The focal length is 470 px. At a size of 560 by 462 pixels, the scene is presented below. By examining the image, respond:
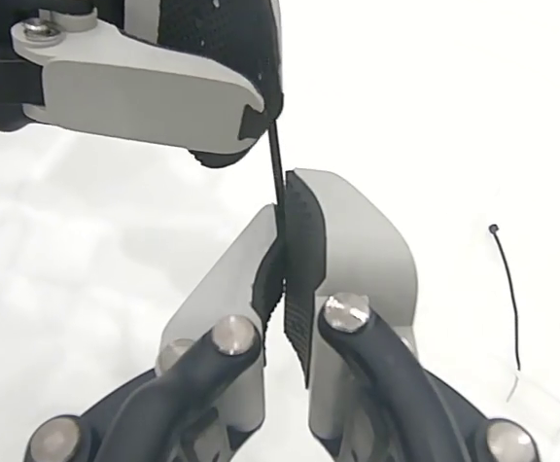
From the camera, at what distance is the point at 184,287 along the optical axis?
0.279 m

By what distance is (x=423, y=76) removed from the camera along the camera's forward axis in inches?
13.30

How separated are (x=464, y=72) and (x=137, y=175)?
0.247m

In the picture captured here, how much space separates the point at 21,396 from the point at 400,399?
0.814 ft

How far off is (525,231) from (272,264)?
9.05 inches

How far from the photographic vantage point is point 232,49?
11.7cm

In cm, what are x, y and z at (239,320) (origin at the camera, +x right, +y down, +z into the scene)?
(-0.7, 1.5, 8.2)

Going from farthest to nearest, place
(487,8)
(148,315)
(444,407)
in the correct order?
(487,8)
(148,315)
(444,407)

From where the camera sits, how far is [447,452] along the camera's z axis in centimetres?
6.4

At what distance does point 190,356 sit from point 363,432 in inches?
1.20

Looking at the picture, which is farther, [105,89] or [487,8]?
[487,8]

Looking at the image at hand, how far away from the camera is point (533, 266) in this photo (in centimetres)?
26.7

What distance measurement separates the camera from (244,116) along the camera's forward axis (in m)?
0.110

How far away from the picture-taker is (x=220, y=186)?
0.308 metres

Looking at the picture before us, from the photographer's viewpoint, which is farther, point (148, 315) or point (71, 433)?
point (148, 315)

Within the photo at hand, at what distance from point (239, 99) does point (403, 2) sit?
0.330 m

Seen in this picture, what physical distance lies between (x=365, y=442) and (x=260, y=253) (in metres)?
0.042

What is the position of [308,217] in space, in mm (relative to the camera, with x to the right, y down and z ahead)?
(5, -2, 100)

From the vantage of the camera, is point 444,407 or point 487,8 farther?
point 487,8

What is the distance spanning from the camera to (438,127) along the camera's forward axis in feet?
1.037

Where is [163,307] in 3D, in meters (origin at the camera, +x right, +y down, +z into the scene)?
(-0.066, 0.044, 0.274)

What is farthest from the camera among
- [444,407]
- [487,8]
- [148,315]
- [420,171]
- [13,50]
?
[487,8]

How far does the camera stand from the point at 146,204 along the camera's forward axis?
30.5 centimetres
